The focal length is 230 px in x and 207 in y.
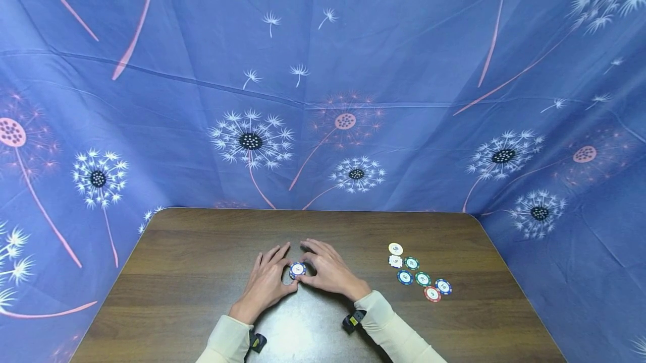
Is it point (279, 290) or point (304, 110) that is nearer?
point (304, 110)

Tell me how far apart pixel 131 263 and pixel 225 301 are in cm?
26.2

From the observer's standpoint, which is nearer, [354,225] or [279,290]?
[279,290]

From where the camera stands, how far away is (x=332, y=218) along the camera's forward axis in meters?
0.73

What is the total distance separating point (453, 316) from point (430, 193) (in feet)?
1.15

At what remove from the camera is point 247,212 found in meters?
0.72

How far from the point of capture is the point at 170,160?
55.4cm

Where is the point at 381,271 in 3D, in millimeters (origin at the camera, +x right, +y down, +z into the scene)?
(171, 261, 617)

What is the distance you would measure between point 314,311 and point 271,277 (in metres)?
0.14

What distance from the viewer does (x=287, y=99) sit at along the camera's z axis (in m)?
0.44

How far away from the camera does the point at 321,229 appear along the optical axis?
0.69 m

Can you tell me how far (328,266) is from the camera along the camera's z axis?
20.07 inches

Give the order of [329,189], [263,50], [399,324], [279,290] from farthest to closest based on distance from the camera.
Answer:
[329,189], [279,290], [399,324], [263,50]

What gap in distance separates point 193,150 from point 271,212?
30.3cm

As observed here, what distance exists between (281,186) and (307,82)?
32.2cm

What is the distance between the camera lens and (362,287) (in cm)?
48.3

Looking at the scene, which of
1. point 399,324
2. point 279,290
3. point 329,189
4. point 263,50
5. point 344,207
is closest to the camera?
point 263,50

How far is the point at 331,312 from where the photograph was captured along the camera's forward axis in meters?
0.54

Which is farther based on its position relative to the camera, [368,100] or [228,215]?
[228,215]

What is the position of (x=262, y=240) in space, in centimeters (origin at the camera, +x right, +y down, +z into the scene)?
(-15.3, 18.1, 65.3)

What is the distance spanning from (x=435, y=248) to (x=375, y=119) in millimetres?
464

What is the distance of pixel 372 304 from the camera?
1.467 feet

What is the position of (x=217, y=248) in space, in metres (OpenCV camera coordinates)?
(-0.265, 0.198, 0.623)
